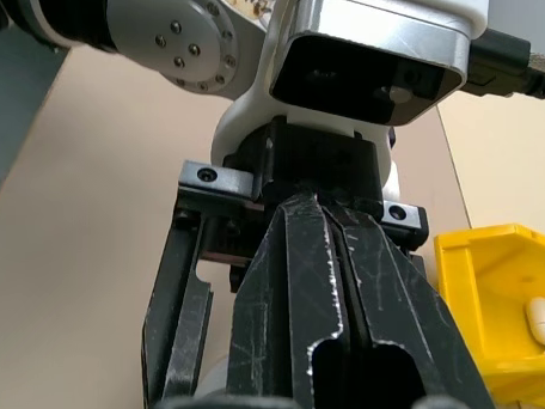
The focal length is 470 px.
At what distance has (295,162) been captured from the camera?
0.430 feet

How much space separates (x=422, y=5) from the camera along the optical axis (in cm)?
9.7

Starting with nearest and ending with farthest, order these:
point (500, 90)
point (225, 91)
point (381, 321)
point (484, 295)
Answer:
point (381, 321) < point (500, 90) < point (225, 91) < point (484, 295)

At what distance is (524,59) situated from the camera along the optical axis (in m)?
0.114

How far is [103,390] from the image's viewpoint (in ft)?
0.814

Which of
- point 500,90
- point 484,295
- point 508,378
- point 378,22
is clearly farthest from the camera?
point 484,295

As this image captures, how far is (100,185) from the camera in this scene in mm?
315

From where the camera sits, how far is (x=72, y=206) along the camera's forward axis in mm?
299

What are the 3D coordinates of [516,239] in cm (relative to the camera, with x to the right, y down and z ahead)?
(18.4, 2.6, 35.1)

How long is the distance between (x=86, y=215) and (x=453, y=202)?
340 millimetres

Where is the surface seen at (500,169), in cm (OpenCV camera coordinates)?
(26.6, -4.1, 54.1)

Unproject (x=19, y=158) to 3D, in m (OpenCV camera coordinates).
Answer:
(-0.161, -0.030, 0.303)

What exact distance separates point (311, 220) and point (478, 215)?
44.1 centimetres

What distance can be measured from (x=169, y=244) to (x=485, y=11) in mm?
95

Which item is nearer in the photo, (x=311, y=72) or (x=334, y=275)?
(x=334, y=275)

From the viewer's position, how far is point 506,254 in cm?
36.4

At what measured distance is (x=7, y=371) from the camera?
237mm

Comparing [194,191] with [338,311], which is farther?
[194,191]

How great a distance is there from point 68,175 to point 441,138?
394mm

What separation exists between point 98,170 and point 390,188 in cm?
22.1

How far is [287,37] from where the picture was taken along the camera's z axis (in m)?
0.101

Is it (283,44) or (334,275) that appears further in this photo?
(283,44)

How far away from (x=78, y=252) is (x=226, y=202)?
188 mm
